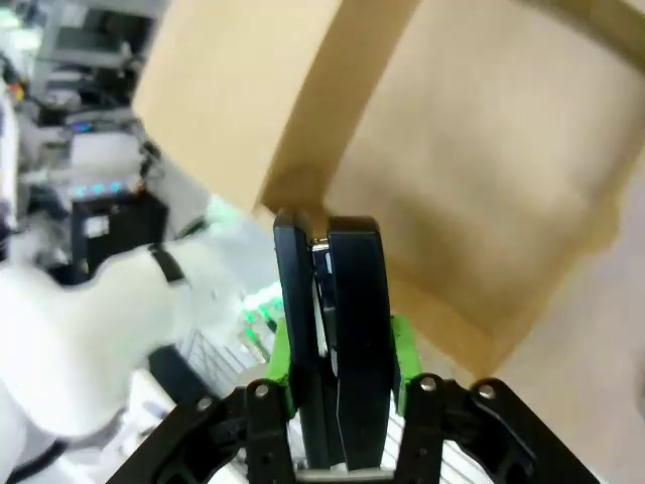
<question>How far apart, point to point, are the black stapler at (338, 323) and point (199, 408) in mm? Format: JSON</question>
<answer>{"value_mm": 53}</answer>
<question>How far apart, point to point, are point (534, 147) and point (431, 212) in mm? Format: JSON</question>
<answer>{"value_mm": 91}</answer>
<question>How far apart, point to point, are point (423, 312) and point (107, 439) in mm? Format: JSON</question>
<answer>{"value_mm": 846}</answer>
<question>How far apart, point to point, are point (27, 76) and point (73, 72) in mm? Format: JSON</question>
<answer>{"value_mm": 487}</answer>
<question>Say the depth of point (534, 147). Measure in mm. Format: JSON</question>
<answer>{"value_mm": 214}</answer>
